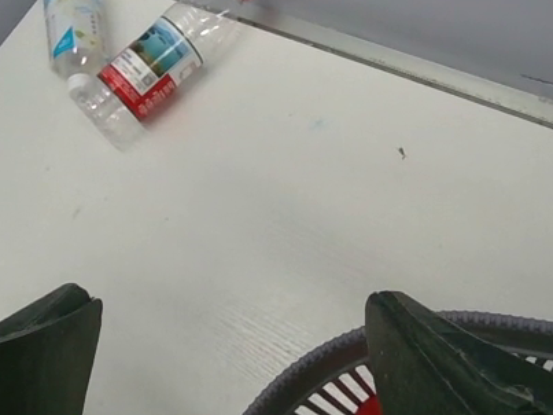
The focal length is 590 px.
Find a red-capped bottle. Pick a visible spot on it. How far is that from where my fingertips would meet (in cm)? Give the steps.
Where the fingertips would meet: at (231, 297), depth ~ 14.9 cm
Red-capped bottle: at (122, 95), depth ~ 58.6 cm
Ahead = object depth - fingertip depth = 58.6 - 14.9 = 43.7 cm
Right of the fingertips ~ -11.4 cm
Down from the fingertips ~ -14.5 cm
Total distance = sqrt(ahead**2 + right**2 + down**2) = sqrt(43.7**2 + (-11.4)**2 + (-14.5)**2) = 47.4 cm
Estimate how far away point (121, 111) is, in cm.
60.4
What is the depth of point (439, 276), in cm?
47.3
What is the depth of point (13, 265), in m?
0.612
